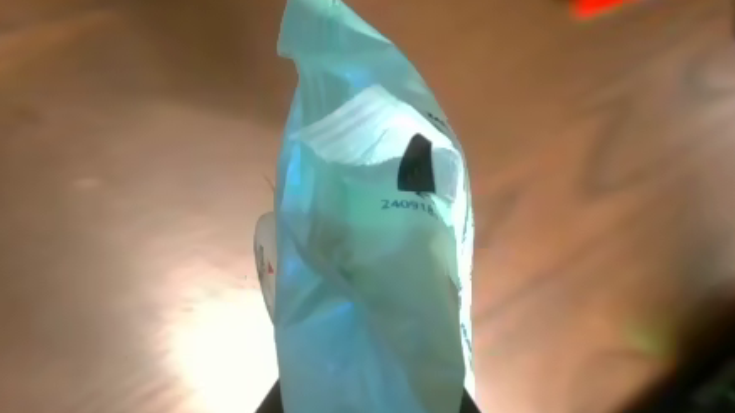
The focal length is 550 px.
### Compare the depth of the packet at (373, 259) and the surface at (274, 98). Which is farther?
the surface at (274, 98)

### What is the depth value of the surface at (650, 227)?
36.1 cm

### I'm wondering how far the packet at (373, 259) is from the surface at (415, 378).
1.7 cm

